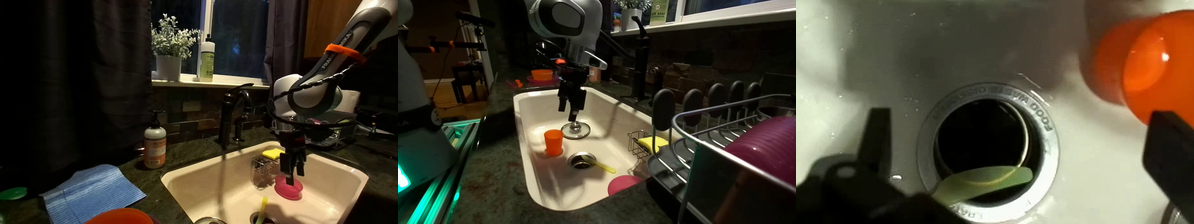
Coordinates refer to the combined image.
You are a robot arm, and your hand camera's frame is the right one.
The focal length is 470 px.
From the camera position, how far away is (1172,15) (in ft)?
0.994

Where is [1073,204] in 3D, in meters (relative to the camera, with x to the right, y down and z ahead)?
(0.061, 0.073, 0.399)

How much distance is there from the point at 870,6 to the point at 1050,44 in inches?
5.54

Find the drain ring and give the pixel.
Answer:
[1048,139]

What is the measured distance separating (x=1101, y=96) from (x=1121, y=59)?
7.8 cm

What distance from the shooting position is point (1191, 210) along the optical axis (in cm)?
14.5

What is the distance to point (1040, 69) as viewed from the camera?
374 mm

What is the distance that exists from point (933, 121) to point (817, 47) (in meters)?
0.106

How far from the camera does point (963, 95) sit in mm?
370

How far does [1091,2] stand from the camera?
0.369 m

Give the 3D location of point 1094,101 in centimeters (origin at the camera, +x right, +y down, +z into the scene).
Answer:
(7.6, -0.9, 38.6)

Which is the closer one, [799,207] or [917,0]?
[799,207]

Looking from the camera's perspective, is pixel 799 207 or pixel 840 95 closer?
pixel 799 207

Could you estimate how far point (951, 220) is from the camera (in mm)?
93

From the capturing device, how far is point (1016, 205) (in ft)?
1.289

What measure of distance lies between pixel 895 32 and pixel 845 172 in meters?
0.253

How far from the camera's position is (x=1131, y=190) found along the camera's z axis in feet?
1.320

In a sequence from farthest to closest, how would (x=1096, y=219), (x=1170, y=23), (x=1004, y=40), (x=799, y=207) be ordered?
1. (x=1096, y=219)
2. (x=1004, y=40)
3. (x=1170, y=23)
4. (x=799, y=207)
